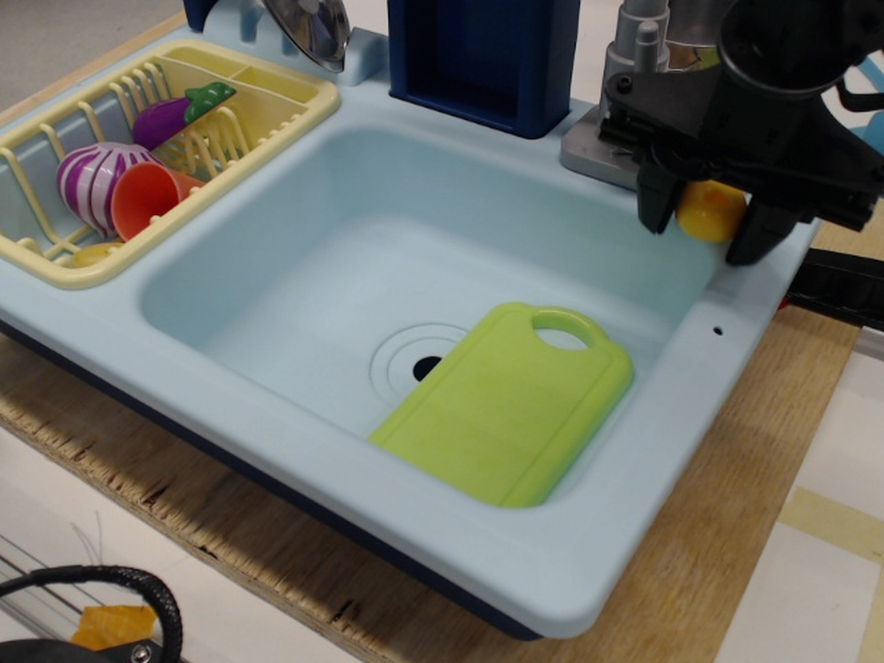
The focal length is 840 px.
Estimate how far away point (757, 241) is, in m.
0.320
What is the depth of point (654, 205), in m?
0.330
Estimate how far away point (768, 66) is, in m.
0.246
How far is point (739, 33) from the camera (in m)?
0.252
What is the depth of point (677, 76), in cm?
30.2
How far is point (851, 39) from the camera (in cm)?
22.3
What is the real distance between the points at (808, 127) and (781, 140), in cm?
2.5
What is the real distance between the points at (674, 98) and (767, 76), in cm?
5.6
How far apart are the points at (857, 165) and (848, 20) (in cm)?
7.9
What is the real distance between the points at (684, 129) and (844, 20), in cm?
7.1
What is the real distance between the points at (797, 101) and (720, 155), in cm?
3.7
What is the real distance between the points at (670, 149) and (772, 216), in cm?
4.4
